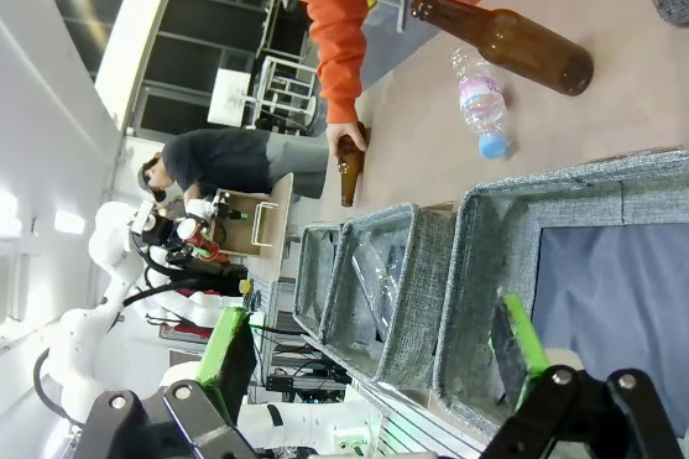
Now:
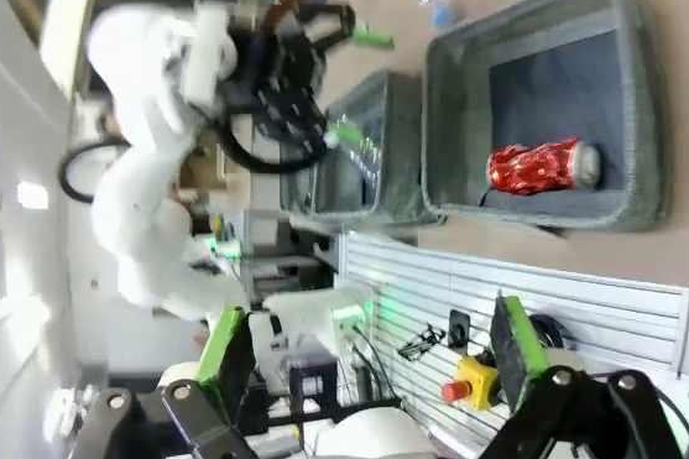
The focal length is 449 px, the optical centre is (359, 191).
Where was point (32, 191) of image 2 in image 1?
[69, 219]
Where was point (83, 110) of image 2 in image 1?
[133, 144]
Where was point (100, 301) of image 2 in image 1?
[124, 337]
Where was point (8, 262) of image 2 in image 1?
[32, 286]
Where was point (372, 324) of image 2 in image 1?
[377, 449]
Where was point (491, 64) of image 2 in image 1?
[544, 225]
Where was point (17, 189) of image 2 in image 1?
[55, 216]
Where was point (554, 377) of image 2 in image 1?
on the gripper
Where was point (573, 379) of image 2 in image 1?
on the gripper
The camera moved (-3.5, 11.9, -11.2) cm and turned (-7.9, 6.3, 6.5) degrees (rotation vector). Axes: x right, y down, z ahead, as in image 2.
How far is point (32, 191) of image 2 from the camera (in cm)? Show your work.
In image 1: (69, 219)
Lens distortion: too large to triangulate
Depth ≈ 355.7 cm
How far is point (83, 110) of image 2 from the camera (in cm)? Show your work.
In image 1: (133, 144)
Lens distortion: too large to triangulate
Depth ≈ 518.4 cm
